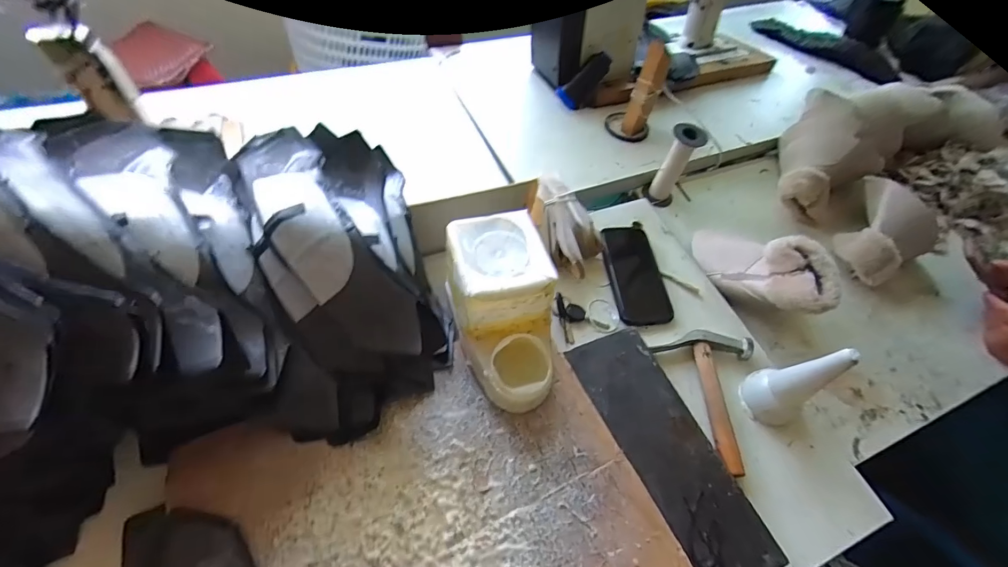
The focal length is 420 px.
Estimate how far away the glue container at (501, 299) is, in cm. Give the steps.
Opposite edges: (504, 212), (509, 413)
Real span across the line of sight ≈ 23.9 cm
Span in the image = sqrt((509 - 504)^2 + (413 - 212)^2) = 201 px
Distance from the camera = focal length * real span / span in the image = 420 * 23.9 / 201 = 49.9 cm
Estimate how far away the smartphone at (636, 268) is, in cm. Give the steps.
Opposite edges: (618, 227), (650, 326)
Real span across the line of sight ≈ 16.2 cm
Span in the image = sqrt((650 - 618)^2 + (326 - 227)^2) = 104 px
Distance from the camera = focal length * real span / span in the image = 420 * 16.2 / 104 = 65.4 cm
